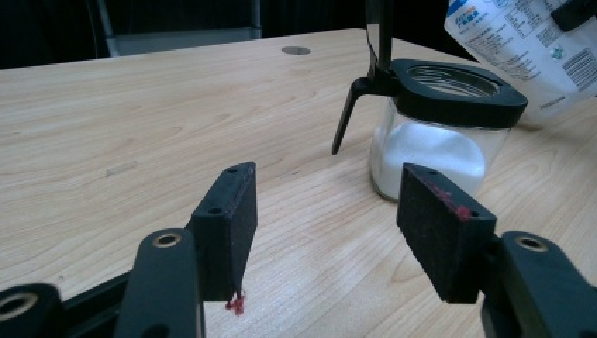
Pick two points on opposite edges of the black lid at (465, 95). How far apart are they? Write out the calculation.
Actual span: about 7.0 cm
Edges: (400, 89), (526, 102)
Apparent span = sqrt((526 - 400)^2 + (102 - 89)^2) = 127 px
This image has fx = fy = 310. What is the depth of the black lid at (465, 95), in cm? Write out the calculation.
Distance = focal length * actual span / apparent span = 310 * 7.0 / 127 = 17.1 cm
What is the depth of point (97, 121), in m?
0.280
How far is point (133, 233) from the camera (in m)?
0.181
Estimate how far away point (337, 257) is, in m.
0.178
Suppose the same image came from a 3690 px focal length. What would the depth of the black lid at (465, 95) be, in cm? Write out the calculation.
Distance = focal length * actual span / apparent span = 3690 * 7.0 / 127 = 203.4 cm
